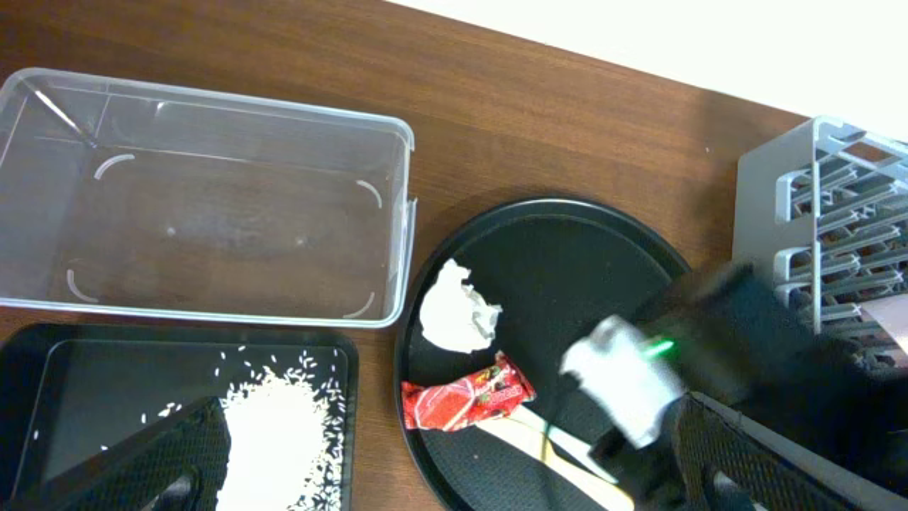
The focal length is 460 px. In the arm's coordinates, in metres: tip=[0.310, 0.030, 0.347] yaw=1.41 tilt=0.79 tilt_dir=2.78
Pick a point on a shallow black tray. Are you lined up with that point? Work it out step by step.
Shallow black tray: at (90, 376)
Where the gripper would land if lowered vertically: (381, 407)
Error right in the picture ≈ -0.247 m
Error up in the picture ≈ 0.021 m
Picture right, in the arm's axes = (cos(yaw), sin(yaw)) = (cos(1.41), sin(1.41)) = (0.160, 0.987)
Picture up, in the arm's axes = (-sin(yaw), cos(yaw)) = (-0.987, 0.160)
Move = error right × picture right + error up × picture up = -0.247 × (0.160, 0.987) + 0.021 × (-0.987, 0.160) = (-0.060, -0.240) m
Goal = tip + move = (0.310, 0.030) + (-0.060, -0.240) = (0.250, -0.210) m
Distance to move = √((-0.060)² + (-0.240)²) = 0.247 m
Lined up (within 0.02 m)? 0.247 ≥ 0.02, so no
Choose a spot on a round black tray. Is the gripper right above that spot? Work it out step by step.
Round black tray: at (565, 260)
Where the gripper would land if lowered vertically: (381, 407)
Error right in the picture ≈ 0.193 m
Error up in the picture ≈ 0.157 m
Picture right, in the arm's axes = (cos(yaw), sin(yaw)) = (cos(1.41), sin(1.41)) = (0.160, 0.987)
Picture up, in the arm's axes = (-sin(yaw), cos(yaw)) = (-0.987, 0.160)
Move = error right × picture right + error up × picture up = 0.193 × (0.160, 0.987) + 0.157 × (-0.987, 0.160) = (-0.124, 0.216) m
Goal = tip + move = (0.310, 0.030) + (-0.124, 0.216) = (0.186, 0.246) m
Distance to move = √((-0.124)² + 0.216²) = 0.249 m
Lined up (within 0.02 m)? 0.249 ≥ 0.02, so no
